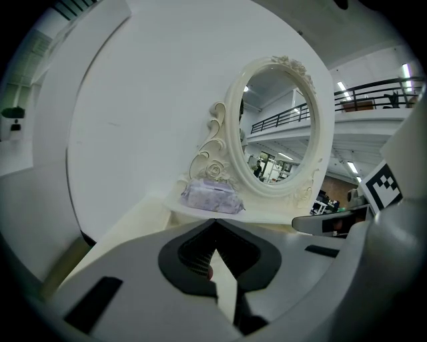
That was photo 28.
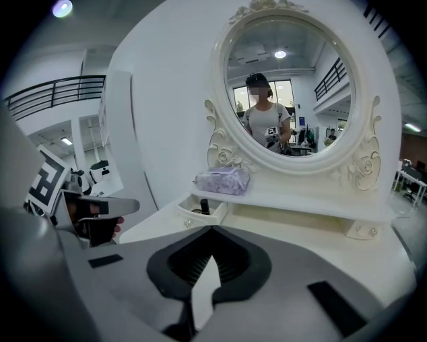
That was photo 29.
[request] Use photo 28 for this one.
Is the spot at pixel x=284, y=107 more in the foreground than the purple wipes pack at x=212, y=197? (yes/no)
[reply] No
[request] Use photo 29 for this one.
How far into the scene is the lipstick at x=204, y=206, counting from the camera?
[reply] 28.0 centimetres
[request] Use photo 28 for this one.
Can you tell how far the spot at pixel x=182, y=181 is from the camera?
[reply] 34.4 centimetres
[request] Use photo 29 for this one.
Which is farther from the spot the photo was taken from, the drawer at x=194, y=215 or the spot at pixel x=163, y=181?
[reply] The spot at pixel x=163, y=181
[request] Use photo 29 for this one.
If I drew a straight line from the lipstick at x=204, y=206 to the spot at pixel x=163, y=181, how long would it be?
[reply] 60.5 centimetres
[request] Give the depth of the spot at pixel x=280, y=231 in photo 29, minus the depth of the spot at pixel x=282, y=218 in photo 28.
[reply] -9.5 centimetres
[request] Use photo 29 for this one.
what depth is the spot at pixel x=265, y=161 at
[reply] 30.3 centimetres
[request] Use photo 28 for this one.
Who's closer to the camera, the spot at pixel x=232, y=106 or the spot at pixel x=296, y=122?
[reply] The spot at pixel x=232, y=106
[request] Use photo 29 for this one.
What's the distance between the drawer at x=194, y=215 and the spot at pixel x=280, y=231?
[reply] 24.7 centimetres
